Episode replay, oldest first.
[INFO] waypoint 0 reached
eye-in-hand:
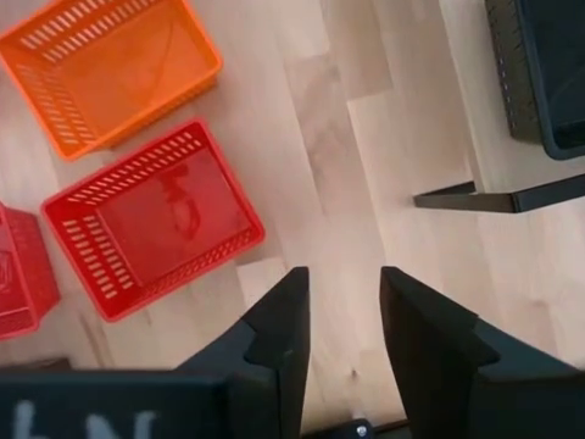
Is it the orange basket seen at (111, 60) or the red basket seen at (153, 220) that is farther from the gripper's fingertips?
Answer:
orange basket
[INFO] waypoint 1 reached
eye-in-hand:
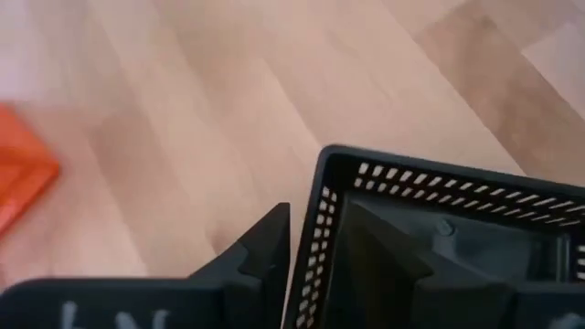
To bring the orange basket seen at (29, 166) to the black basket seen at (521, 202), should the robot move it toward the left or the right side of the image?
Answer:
right
